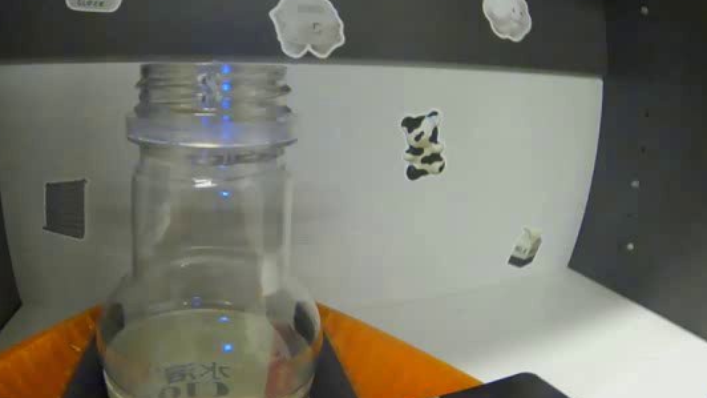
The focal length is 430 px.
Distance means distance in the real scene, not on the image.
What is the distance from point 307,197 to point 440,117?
4.22 inches

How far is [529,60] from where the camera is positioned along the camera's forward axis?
11.45 inches

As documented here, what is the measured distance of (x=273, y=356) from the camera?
0.103 m

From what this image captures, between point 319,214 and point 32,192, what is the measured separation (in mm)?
187

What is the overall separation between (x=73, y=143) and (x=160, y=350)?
0.605 ft

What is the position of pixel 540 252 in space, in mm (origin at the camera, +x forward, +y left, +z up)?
(366, -176, -61)

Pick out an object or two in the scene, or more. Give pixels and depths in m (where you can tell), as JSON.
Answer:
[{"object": "back panel", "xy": [304, 25], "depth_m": 0.230}, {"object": "clear glass bottle", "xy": [209, 304]}]

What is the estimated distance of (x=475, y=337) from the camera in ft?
0.980

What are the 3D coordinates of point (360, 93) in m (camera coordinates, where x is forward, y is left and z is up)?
(0.257, -0.006, 0.072)

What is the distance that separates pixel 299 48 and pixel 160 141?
17.6 centimetres

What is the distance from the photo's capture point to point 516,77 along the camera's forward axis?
0.291 m

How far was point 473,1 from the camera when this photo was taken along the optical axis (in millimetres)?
261

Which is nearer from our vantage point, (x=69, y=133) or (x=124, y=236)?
(x=69, y=133)

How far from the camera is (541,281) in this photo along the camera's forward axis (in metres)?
0.374

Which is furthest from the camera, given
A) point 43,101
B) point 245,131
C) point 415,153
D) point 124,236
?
point 415,153

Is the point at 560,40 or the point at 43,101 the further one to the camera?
the point at 560,40

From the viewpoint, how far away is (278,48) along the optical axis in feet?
0.755

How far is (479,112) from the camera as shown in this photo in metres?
0.290
